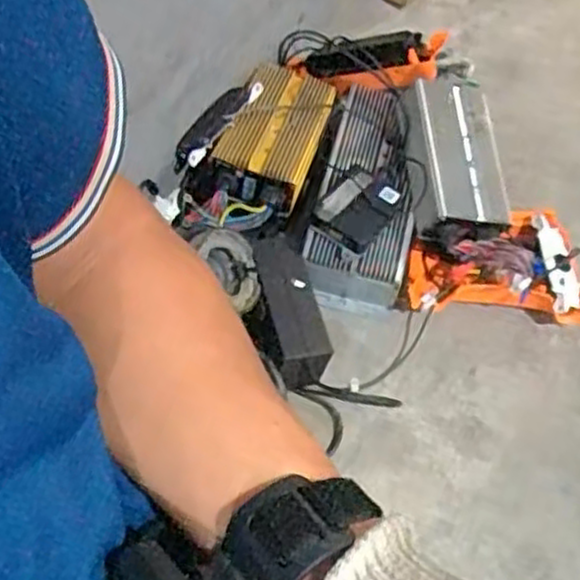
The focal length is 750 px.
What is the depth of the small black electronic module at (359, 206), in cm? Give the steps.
Opposite edges: (390, 170), (334, 237)
Physical size ≈ 11.4 cm
Size in the image = sqrt((390 - 334)^2 + (237 - 170)^2) = 87 px
Distance from the camera = focal length * physical size / size in the image = 750 * 11.4 / 87 = 98.3 cm
